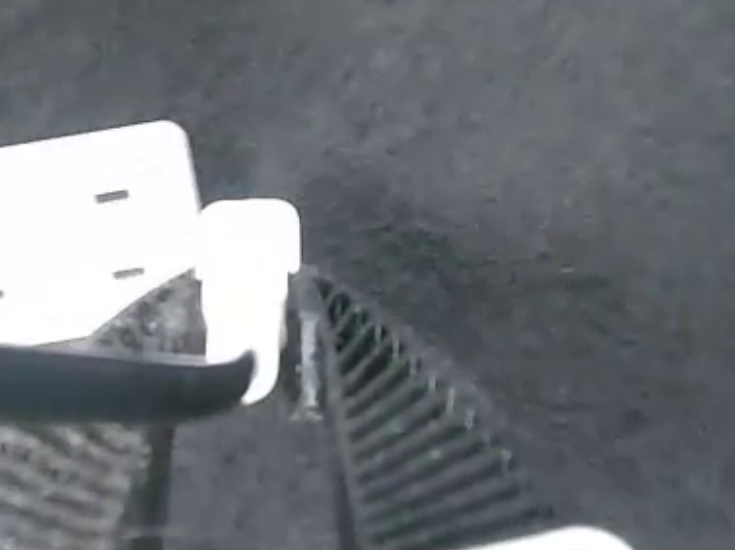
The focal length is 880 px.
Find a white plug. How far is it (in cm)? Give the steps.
Pixel: (247, 238)
Edge pixels: (203, 301), (286, 301)
Size in pixels = 286 − 203 = 83 px
Real size ≈ 1.2 cm
Distance = focal length × real size / size in pixels = 880 × 1.2 / 83 = 12.7 cm
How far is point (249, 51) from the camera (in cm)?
14.8
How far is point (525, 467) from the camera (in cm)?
9.0
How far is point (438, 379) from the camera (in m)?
0.102
